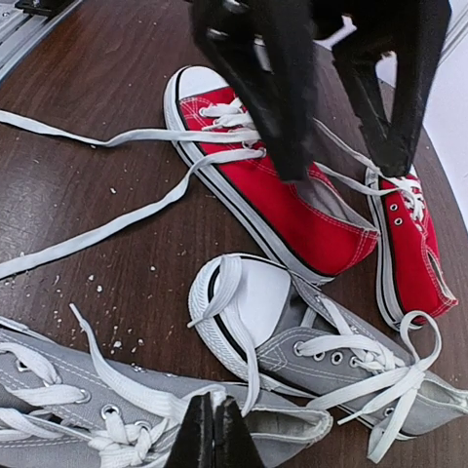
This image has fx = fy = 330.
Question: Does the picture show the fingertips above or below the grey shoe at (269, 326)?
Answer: The fingertips appear below the grey shoe at (269, 326) in the picture.

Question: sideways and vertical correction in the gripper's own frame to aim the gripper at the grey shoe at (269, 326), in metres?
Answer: Shift 0.036 metres right and 0.045 metres down.

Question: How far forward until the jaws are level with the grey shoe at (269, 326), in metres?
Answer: 0.095 metres.

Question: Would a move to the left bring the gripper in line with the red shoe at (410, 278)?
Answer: no

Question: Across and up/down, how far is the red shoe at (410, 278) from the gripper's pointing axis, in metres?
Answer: Move the gripper 0.185 metres right and 0.059 metres down.

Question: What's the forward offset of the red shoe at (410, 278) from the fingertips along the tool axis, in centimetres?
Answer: 16.4 centimetres forward.

